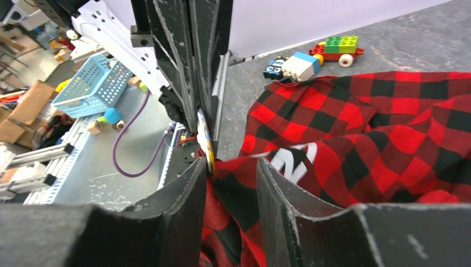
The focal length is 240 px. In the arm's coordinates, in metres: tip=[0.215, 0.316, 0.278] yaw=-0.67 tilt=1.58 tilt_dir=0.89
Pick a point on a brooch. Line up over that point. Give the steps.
Brooch: at (205, 140)
Where the gripper would land: (237, 169)
Gap right in the picture ≈ -0.011 m
Gap up in the picture ≈ 0.007 m
Picture right, in the arm's axes = (cos(yaw), sin(yaw)) = (cos(-0.67), sin(-0.67)) = (0.784, -0.621)
Picture up, in the arm's axes = (-sin(yaw), cos(yaw)) = (0.621, 0.784)
Move = gap right × picture right + gap up × picture up = -0.011 × (0.784, -0.621) + 0.007 × (0.621, 0.784) = (-0.004, 0.012) m
Target = tip + move = (0.215, 0.316) + (-0.004, 0.012) = (0.211, 0.328) m
Length of the move = √((-0.004)² + 0.012²) = 0.013 m
Already lined up (within 0.02 m)? 0.013 < 0.02, so yes
